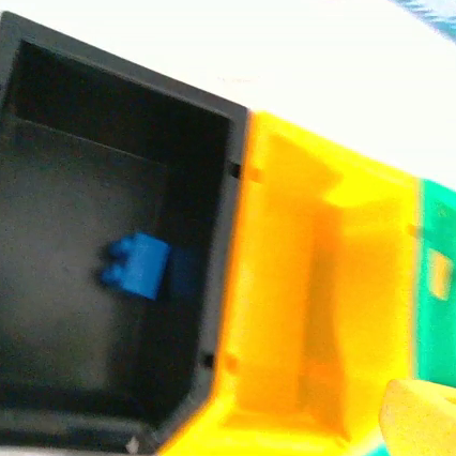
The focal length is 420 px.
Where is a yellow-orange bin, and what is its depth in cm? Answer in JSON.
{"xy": [316, 334], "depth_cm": 28.3}
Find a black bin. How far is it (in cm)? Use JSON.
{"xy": [90, 149], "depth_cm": 25.4}
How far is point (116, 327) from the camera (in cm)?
24.6
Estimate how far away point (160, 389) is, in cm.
20.8
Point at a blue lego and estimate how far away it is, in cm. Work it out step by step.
Pixel: (140, 254)
Endpoints: (127, 292), (144, 234)
Apparent span = sqrt((144 - 127)^2 + (292 - 234)^2) = 60 px
Actual span: about 3.2 cm
Distance from the camera = focal length * actual span / apparent span = 420 * 3.2 / 60 = 22.4 cm
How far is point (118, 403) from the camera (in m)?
0.228
